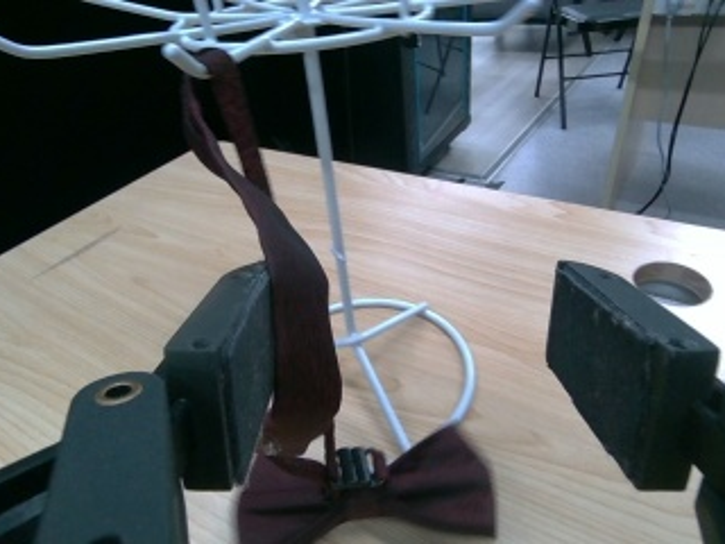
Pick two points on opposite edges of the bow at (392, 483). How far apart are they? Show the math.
Real size ≈ 12.3 cm
Edge pixels: (244, 489), (491, 480)
Size in the image = sqrt((491 - 244)^2 + (489 - 480)^2) = 247 px
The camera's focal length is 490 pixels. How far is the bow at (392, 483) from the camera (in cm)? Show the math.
Depth = focal length * real size / size in the image = 490 * 12.3 / 247 = 24.4 cm
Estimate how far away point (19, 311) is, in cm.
39.6
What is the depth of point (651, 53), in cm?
123.6
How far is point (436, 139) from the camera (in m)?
1.955
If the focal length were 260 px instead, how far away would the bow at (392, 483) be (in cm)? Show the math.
Depth = focal length * real size / size in the image = 260 * 12.3 / 247 = 12.9 cm
